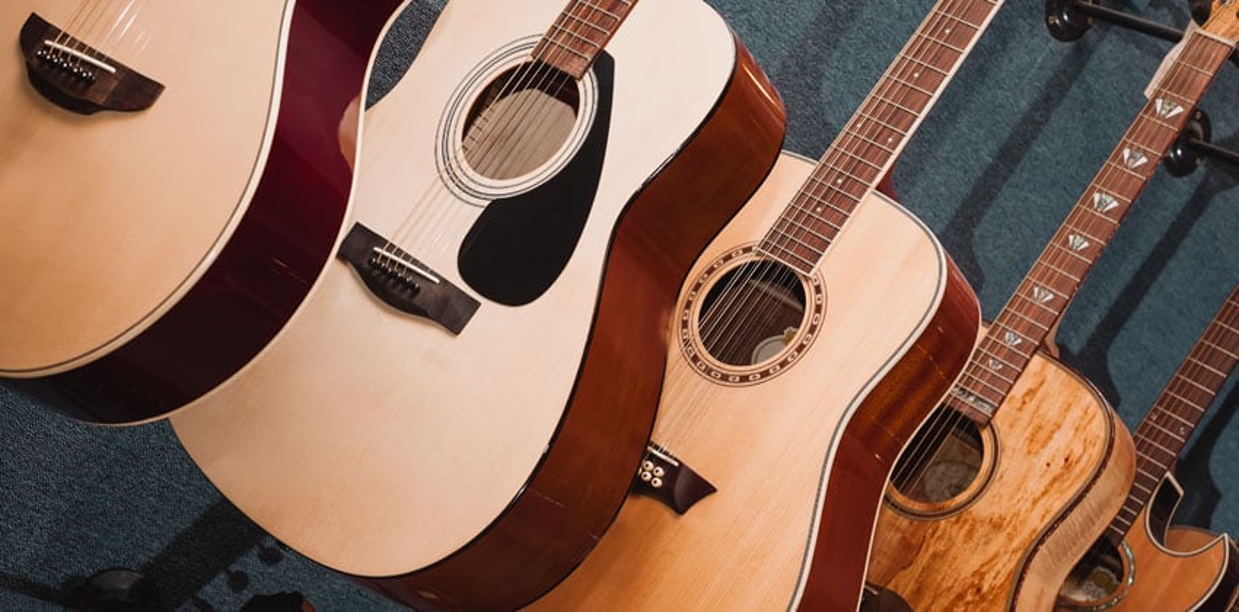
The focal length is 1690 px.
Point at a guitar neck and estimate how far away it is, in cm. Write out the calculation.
Pixel: (1085, 232)
Edges: (965, 413), (1213, 37)
Size in the image = √((1213 − 965)² + (413 − 37)²) = 450 px
Real size ≈ 51.1 cm
Depth = focal length × real size / size in the image = 1690 × 51.1 / 450 = 191.9 cm
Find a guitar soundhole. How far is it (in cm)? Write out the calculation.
Pixel: (749, 318)
Edges: (681, 347), (822, 286)
Size in the image = √((822 − 681)² + (347 − 286)²) = 154 px
Real size ≈ 15.2 cm
Depth = focal length × real size / size in the image = 1690 × 15.2 / 154 = 166.8 cm
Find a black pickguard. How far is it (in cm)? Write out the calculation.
Pixel: (540, 219)
Edges: (487, 297), (612, 61)
Size in the image = √((612 − 487)² + (297 − 61)²) = 267 px
Real size ≈ 23.9 cm
Depth = focal length × real size / size in the image = 1690 × 23.9 / 267 = 151.3 cm
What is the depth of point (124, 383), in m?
1.398
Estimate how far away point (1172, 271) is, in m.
2.502
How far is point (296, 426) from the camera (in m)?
1.492
